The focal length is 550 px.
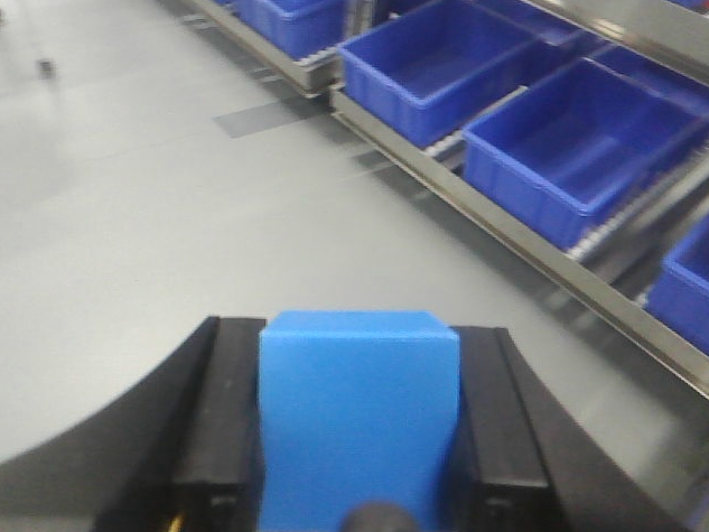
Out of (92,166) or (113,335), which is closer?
(113,335)

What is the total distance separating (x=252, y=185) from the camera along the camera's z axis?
1660 mm

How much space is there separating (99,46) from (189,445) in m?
2.351

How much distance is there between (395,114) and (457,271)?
0.458m

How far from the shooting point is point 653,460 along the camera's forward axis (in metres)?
1.226

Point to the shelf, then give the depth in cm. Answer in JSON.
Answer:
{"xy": [523, 239], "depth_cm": 130.5}

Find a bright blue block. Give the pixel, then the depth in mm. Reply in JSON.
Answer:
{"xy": [358, 419], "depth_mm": 100}

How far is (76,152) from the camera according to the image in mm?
1644

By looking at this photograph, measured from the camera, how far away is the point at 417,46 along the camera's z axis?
1691 millimetres

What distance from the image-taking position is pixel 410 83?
1.651 m

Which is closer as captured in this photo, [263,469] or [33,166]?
[263,469]

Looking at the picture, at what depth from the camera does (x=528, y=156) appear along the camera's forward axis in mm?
1469

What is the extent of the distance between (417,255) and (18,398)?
999 millimetres

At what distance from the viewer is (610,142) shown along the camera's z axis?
1.542m

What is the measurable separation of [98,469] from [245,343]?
0.135ft

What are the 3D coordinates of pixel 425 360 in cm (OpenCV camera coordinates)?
(1.2, 1.6, 9.8)

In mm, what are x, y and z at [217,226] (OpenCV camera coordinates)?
(-377, -108, 1521)

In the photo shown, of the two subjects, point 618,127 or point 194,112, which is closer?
point 618,127

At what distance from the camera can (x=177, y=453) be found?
83 mm
